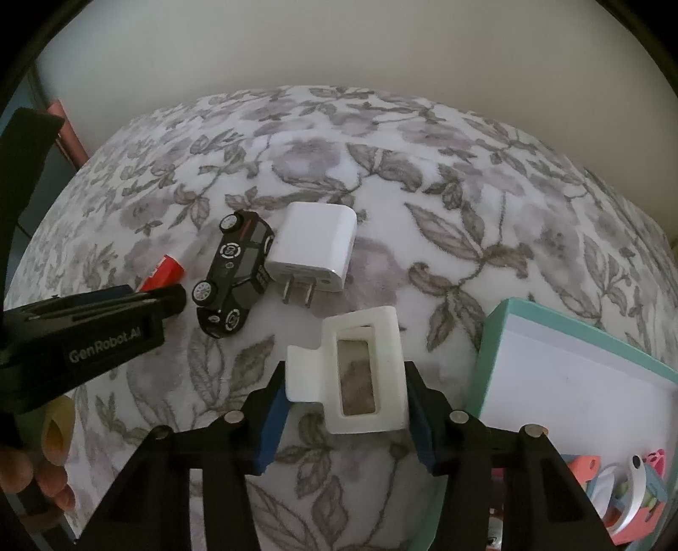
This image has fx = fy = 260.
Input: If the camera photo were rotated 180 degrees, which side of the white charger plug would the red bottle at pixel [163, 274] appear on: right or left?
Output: right
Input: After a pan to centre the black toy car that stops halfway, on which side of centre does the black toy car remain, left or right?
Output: left
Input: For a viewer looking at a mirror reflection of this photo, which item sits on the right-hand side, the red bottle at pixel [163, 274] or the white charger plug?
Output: the red bottle
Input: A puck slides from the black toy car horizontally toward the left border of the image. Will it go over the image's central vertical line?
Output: no
